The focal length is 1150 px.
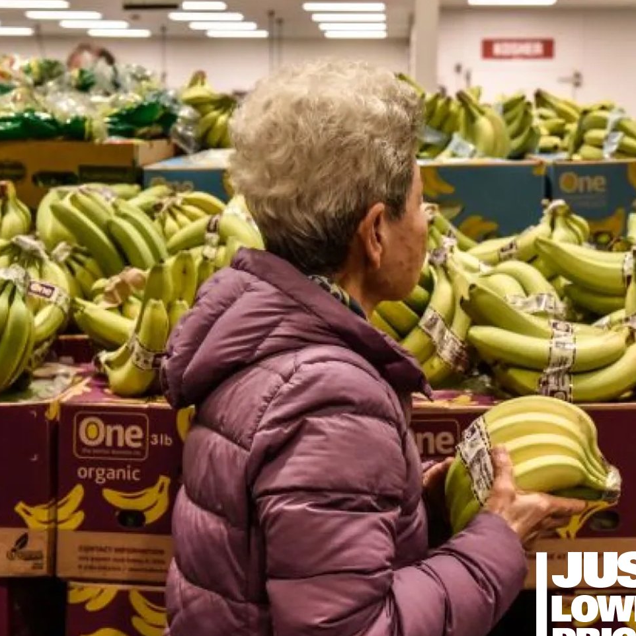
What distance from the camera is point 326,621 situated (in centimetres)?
124

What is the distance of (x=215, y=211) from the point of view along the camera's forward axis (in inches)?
116

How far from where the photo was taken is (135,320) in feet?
7.43

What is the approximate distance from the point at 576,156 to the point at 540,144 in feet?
1.54

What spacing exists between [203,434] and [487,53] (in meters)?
14.3

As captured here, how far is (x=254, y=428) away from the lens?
132 cm

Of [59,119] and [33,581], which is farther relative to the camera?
[59,119]

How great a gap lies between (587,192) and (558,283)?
1464 millimetres

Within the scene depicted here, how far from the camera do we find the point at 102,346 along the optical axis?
2349 millimetres

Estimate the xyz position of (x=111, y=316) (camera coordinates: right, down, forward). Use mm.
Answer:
(-412, -3, 2298)

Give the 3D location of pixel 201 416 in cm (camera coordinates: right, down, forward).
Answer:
(-15, 12, 145)

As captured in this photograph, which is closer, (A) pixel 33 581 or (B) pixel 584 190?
(A) pixel 33 581

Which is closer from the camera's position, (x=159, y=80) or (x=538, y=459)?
(x=538, y=459)

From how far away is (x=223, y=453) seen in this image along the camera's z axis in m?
1.37

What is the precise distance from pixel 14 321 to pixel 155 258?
67cm

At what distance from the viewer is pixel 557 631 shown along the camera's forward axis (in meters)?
1.90

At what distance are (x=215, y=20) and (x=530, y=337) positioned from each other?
13.5 metres

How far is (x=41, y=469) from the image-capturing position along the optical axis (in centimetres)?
200

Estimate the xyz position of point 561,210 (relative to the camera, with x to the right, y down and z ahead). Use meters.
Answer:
(0.55, -0.24, 2.60)

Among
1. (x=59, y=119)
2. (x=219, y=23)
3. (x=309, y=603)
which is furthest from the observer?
(x=219, y=23)

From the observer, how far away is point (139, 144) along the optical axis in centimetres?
367

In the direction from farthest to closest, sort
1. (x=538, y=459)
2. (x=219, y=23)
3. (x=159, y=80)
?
(x=219, y=23) > (x=159, y=80) > (x=538, y=459)

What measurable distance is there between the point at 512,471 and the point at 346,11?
41.5ft
